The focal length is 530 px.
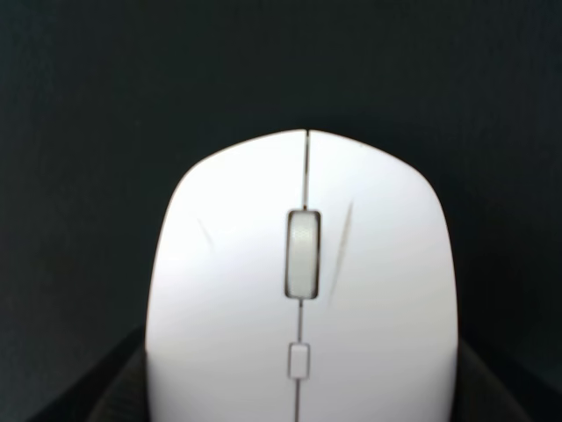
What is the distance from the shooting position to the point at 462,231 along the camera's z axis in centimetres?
12.4

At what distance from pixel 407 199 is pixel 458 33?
0.04m

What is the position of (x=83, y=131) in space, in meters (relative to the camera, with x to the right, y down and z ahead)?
(-0.046, -0.019, 0.125)

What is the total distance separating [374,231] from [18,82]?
87 millimetres

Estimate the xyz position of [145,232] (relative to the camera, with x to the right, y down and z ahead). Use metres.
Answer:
(-0.033, 0.005, 0.128)

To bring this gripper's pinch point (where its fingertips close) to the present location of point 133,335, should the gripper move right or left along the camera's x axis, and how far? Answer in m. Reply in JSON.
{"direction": "left", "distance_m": 0.034}

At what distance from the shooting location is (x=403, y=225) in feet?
0.34

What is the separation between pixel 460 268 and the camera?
126mm

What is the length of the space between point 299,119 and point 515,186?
5.1 cm

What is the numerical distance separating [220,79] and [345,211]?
4.3cm

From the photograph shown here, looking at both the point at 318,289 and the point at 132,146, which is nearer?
the point at 318,289

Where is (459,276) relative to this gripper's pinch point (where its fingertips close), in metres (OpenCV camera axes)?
(0.039, -0.015, 0.006)

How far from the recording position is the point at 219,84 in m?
0.12

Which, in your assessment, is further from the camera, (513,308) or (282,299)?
(513,308)

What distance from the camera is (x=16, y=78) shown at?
123 mm

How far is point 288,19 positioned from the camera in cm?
11.7

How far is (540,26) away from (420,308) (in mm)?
66

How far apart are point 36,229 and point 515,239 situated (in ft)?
0.37

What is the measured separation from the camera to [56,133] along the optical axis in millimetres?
125

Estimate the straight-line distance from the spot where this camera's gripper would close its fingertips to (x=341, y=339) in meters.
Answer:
0.02

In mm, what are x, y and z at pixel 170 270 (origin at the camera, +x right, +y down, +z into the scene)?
(-22, 11, 105)

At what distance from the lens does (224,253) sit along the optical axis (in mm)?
104

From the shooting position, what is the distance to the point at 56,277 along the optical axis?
13.2cm
